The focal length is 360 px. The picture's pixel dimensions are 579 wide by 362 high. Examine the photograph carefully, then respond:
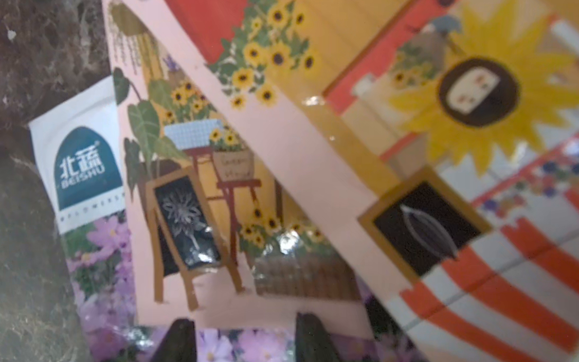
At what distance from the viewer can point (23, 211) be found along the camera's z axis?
16.8cm

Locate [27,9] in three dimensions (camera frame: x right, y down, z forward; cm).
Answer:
(-11.6, -7.0, 13.6)

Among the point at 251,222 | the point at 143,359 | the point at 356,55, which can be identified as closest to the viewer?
the point at 356,55

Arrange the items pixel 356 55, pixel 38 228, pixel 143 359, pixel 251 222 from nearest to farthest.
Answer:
pixel 356 55 < pixel 251 222 < pixel 143 359 < pixel 38 228

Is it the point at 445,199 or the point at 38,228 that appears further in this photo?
the point at 38,228

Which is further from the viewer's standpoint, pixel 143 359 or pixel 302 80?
pixel 143 359

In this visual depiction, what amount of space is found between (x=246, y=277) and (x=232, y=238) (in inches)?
0.41

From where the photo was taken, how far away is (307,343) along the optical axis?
0.088 metres

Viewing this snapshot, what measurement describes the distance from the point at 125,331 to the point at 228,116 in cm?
8.7

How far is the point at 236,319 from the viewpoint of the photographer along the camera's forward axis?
0.104m

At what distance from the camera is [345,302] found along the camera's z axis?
0.091 metres

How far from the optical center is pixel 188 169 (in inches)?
3.91

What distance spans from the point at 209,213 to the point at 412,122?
5.8cm

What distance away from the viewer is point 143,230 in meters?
0.108

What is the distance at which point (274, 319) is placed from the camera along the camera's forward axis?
10.0cm

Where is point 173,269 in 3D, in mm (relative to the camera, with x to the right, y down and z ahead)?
(-35, 24, 107)

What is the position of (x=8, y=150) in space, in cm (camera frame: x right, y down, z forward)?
(-14.4, -1.4, 16.4)

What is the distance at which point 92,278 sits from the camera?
12.7 centimetres

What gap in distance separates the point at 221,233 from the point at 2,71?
0.146 metres

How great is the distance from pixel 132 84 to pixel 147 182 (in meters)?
0.028

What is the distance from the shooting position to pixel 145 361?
0.120 meters

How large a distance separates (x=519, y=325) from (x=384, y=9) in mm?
57

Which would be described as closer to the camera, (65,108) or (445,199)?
(445,199)
